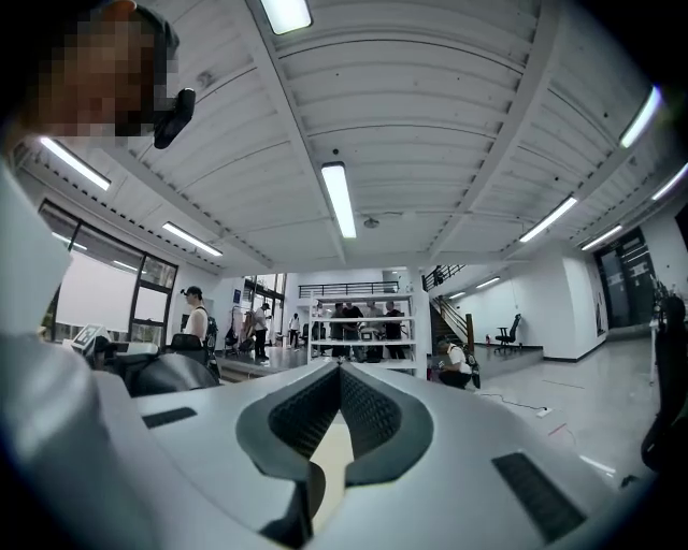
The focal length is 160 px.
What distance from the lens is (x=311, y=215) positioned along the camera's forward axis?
2430 millimetres

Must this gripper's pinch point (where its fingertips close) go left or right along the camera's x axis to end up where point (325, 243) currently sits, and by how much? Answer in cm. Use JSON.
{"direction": "left", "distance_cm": 29.2}

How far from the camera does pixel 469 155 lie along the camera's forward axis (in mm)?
1250

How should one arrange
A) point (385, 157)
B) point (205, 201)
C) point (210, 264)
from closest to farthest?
point (385, 157), point (205, 201), point (210, 264)

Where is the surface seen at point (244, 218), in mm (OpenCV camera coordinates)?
(-1569, -1028, 2384)

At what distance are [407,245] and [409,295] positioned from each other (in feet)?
3.652

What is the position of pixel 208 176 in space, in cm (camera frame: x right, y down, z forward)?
(-163.2, -129.3, 149.4)

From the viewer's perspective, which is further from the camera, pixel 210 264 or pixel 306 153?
pixel 210 264

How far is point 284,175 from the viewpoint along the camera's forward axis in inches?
66.24

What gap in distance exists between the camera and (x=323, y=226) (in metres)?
2.702

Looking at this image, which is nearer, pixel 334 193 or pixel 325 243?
pixel 334 193

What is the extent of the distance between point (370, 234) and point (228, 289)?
503.1 cm

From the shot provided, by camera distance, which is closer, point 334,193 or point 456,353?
point 334,193

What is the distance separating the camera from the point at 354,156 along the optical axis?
1469mm

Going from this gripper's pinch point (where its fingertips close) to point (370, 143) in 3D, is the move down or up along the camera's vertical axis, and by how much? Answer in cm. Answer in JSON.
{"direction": "up", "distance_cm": 141.0}

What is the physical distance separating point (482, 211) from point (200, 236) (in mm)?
5191

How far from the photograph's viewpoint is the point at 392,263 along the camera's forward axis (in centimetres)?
366.3

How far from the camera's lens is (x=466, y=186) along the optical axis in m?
1.669

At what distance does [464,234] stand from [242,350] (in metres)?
6.870

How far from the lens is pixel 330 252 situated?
12.134 feet

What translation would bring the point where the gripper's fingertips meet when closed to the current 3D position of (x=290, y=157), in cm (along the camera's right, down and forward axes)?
(-51.2, -136.3, 134.8)

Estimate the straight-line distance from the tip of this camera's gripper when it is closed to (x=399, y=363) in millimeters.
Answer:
3230

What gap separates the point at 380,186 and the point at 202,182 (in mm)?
2303

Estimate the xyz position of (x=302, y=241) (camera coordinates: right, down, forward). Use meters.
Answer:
(-0.745, -0.794, 3.180)

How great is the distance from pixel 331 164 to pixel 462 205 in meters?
1.967

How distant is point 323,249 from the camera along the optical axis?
3.539 meters

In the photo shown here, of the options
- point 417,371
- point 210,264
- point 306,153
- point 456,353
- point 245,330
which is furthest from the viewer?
point 245,330
